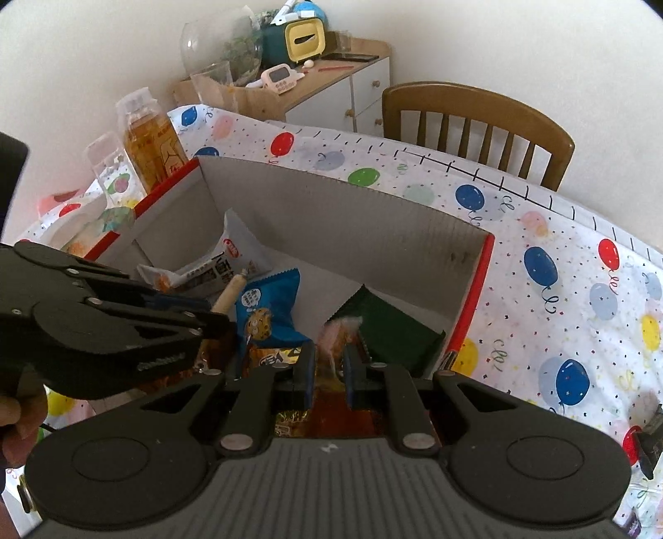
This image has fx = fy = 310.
Give me the range from the camera to the spot at pixel <567, 241>. I need it in centimetres. A rough figure will do. Digits only.
29
Which object, the spot at pixel <542, 226> or the plain cream wall @ <497, 42>, has more distance to the camera?
plain cream wall @ <497, 42>
Depth to the wood-topped white cabinet @ <331, 83>, please. I need it in centimetres. A rough figure will do. Digits only.
62
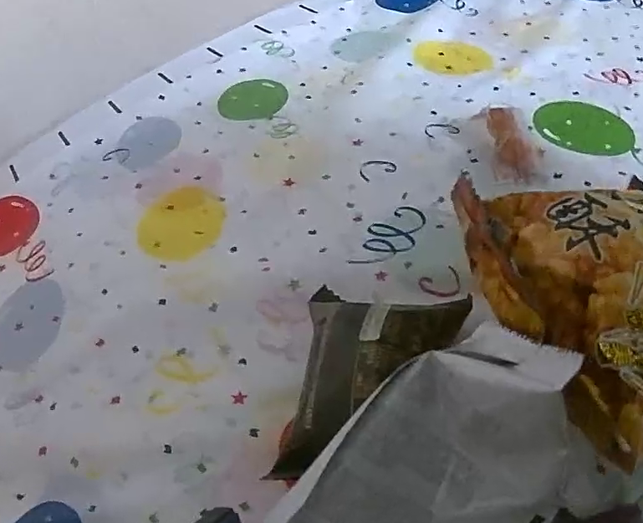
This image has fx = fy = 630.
Give me the range from the camera to the dark packet @ <357, 357>. I need it in centimetres. A rough figure will do. Digits only.
18
Which object, the silver-grey packet @ <407, 522> or the spot at pixel <23, 327>, has more distance to the camera?
spot at pixel <23, 327>
Depth to the spot at pixel <603, 237>, please. I need it in centimetres. A rough figure will do. Digits only.
15
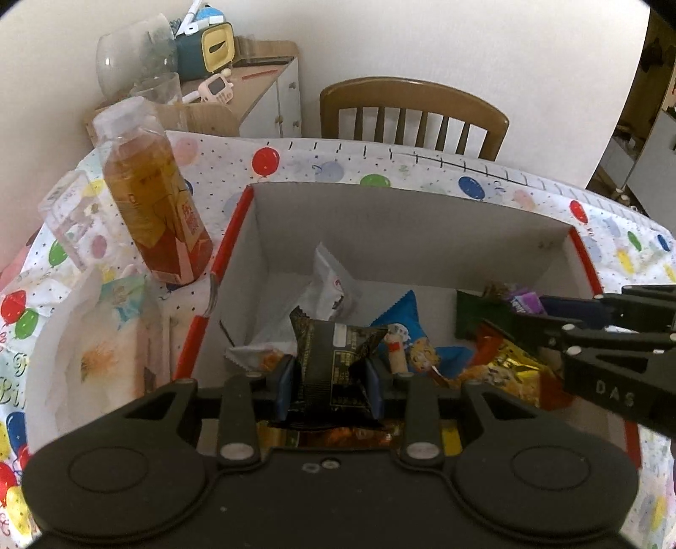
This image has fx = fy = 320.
Give me the range from the camera to the spot at pixel <196, 376>. I need it in centimetres. A rough figure will do. Digits only.
15
Which object, the spot at pixel <181, 65> or the spot at pixel <569, 228>, has more distance to the camera?
spot at pixel <181, 65>
Depth to the spot at pixel <141, 243>, please. I need it in centimetres. A rough figure will do. Digits only.
24
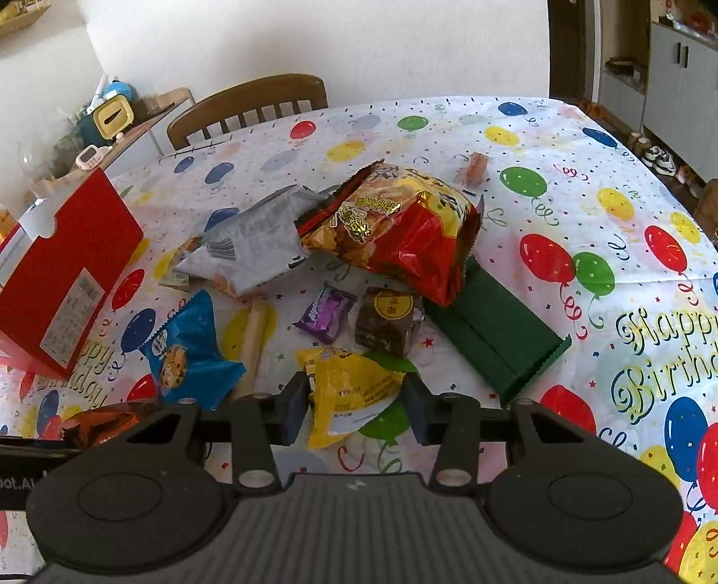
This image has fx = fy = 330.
Give me the range from the camera to the grey bag @ <251, 247>. I need it in centimetres. A rough figure will do. Digits only.
22
Which object, the yellow packet @ <348, 393> or the spot at pixel <604, 276>, has more distance to the camera?
spot at pixel <604, 276>
Depth to the spot at pixel <128, 353>, please. I need it in centimetres. A rough figure will do. Digits only.
23
